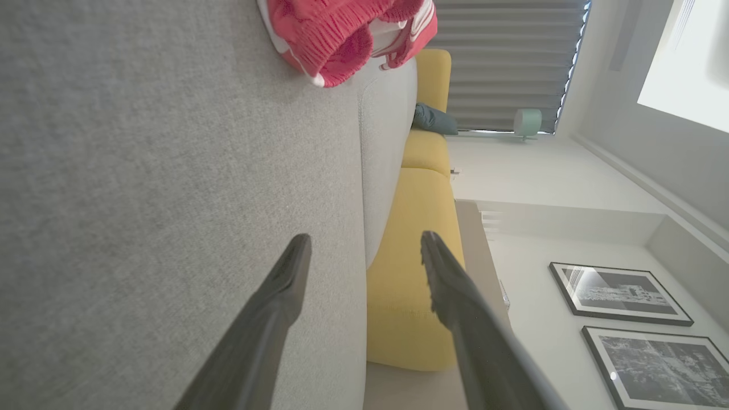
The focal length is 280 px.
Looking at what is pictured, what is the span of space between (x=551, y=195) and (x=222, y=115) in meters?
2.457

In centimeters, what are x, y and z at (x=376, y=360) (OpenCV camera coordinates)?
(4.0, 49.4, 95.4)

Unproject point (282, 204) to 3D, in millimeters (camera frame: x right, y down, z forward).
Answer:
(-56, -9, 189)

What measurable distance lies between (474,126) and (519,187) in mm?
1720

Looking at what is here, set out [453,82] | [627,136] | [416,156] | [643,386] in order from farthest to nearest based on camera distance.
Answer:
1. [453,82]
2. [627,136]
3. [416,156]
4. [643,386]

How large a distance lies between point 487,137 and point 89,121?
379.5 cm

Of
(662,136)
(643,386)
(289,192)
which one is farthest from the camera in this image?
(662,136)

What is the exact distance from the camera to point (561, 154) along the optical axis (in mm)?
2856

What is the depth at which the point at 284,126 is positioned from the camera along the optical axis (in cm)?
18.3

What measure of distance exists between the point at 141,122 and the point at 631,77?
3843 millimetres

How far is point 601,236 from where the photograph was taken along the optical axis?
1.988m

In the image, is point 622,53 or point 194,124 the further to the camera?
point 622,53

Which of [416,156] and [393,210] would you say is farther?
[416,156]

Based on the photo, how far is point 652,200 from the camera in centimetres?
200.5

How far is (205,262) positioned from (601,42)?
13.856ft

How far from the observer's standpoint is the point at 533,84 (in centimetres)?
324.1

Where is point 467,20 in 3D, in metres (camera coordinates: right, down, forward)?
(1.149, -2.204, 3.043)

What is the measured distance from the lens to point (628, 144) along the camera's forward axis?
2513 mm

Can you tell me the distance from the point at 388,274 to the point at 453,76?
10.702 feet

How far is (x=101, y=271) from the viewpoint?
0.300 feet

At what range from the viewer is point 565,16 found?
2837 millimetres

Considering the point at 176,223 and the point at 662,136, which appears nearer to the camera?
the point at 176,223

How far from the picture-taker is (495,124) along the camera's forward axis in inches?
140.46
